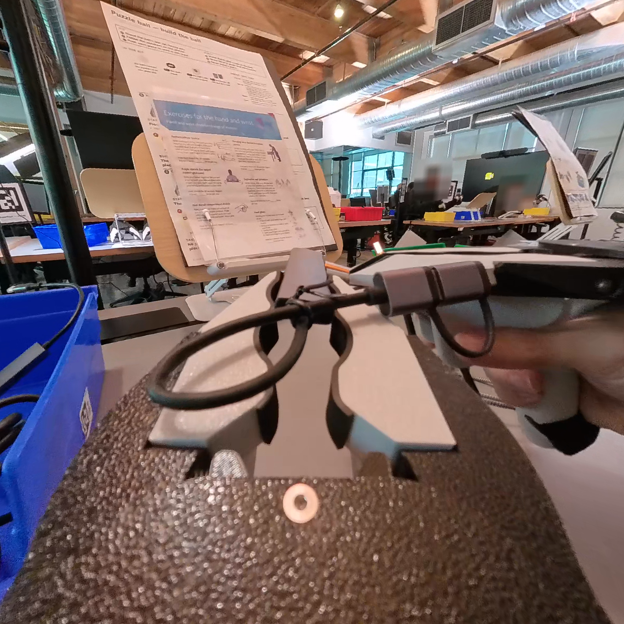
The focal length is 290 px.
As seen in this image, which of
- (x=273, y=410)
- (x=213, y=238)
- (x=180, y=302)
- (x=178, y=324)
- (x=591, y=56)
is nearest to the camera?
(x=273, y=410)

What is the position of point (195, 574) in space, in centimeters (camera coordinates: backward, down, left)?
(-4.2, 3.8, 1.7)

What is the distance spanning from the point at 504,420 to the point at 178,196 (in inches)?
18.92

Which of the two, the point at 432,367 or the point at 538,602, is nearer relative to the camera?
the point at 538,602

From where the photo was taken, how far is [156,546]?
0.147 ft

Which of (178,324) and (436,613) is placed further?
(178,324)

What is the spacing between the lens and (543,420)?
6.60 inches

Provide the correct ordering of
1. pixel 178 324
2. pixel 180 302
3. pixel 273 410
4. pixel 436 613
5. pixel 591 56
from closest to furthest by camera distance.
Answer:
pixel 436 613, pixel 273 410, pixel 178 324, pixel 180 302, pixel 591 56

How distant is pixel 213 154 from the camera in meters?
0.454

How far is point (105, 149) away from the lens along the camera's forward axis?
1242 mm

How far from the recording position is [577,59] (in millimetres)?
4130

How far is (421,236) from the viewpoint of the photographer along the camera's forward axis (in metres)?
3.636

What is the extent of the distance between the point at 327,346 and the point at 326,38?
5.628 m

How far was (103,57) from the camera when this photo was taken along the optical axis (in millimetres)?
4466

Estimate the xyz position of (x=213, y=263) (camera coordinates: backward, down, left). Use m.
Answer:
(-0.411, -0.072, 0.145)

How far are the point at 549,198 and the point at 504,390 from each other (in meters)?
6.538

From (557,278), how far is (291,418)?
22.3 cm

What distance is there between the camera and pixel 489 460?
0.205ft

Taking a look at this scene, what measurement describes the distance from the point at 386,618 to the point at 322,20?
5906mm

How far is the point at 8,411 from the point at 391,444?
37.3 cm

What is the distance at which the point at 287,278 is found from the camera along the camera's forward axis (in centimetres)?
12.3

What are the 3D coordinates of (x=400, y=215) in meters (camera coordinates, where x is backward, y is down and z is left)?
(-3.816, -1.291, -1.167)

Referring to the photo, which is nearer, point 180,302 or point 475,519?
point 475,519
